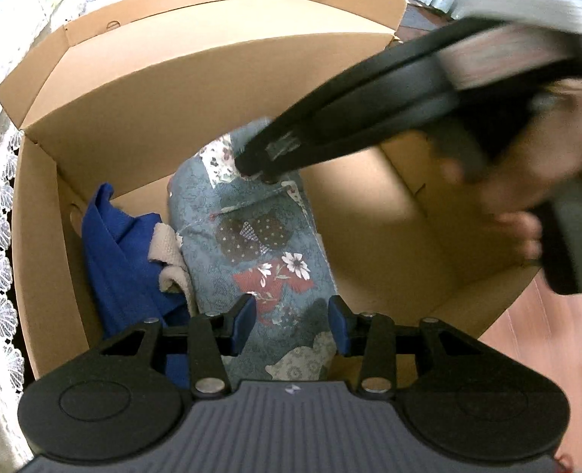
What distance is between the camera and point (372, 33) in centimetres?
18.4

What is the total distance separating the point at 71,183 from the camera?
0.171m

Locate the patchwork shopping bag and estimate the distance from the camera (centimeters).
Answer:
[256,246], 16.7 centimeters

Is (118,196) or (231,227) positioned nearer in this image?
(231,227)

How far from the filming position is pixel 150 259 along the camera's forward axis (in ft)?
0.521

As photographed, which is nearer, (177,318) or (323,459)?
(323,459)

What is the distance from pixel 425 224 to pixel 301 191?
139 millimetres

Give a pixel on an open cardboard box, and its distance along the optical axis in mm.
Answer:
(180,103), 174 mm

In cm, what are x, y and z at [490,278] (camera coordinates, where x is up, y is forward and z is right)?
(-3.5, 19.2, 16.6)

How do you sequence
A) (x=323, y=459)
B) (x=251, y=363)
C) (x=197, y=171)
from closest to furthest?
(x=323, y=459) → (x=251, y=363) → (x=197, y=171)

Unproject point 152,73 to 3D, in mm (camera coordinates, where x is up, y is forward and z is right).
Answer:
(103, 143, -89)

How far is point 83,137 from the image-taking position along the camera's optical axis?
14.8 centimetres

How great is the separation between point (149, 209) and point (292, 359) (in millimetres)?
162

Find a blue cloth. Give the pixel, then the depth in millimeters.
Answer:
[116, 254], 154 millimeters

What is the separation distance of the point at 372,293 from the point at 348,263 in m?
0.032

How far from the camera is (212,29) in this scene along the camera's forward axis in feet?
0.558

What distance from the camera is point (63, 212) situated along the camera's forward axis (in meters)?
0.151

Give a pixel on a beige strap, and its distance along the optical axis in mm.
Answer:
(168, 254), 162 mm

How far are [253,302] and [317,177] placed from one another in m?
0.157

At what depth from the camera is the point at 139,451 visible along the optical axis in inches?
1.42

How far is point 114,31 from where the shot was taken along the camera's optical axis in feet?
0.666
